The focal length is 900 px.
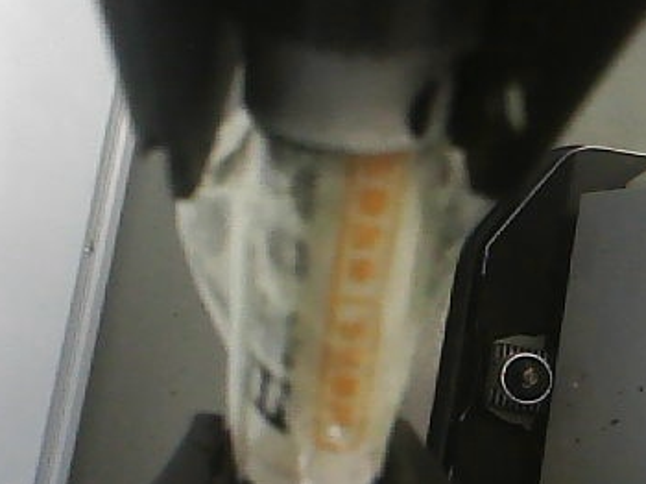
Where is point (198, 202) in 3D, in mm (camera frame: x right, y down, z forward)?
(-12, -4, 85)

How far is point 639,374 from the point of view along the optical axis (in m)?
0.720

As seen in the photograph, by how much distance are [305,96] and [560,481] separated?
0.797 meters

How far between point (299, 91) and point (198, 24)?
1.0 cm

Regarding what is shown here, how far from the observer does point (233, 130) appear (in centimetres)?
7.6

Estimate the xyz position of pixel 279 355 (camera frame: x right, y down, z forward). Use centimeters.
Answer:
(-0.4, 1.1, 8.6)

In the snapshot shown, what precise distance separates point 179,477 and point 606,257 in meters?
0.763

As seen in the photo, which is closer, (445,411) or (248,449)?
(248,449)

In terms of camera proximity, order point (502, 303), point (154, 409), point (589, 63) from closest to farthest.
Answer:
1. point (589, 63)
2. point (502, 303)
3. point (154, 409)

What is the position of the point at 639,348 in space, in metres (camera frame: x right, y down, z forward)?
(0.252, 0.085, 0.728)

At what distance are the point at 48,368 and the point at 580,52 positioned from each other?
362mm

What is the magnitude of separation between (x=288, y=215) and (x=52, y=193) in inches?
12.82

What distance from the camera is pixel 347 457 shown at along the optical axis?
9.2 centimetres

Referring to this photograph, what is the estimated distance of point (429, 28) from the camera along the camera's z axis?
63mm

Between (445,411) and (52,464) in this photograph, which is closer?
(52,464)

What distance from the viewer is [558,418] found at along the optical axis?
83.4 centimetres

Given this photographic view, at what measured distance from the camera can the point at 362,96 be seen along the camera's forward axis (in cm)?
6.7

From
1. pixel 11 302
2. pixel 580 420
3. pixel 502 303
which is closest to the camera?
pixel 11 302

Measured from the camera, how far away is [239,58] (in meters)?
0.068

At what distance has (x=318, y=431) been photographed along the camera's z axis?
0.292 feet

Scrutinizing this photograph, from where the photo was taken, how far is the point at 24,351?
37.5 centimetres

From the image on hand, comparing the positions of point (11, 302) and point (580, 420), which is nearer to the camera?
point (11, 302)

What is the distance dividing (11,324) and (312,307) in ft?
1.033
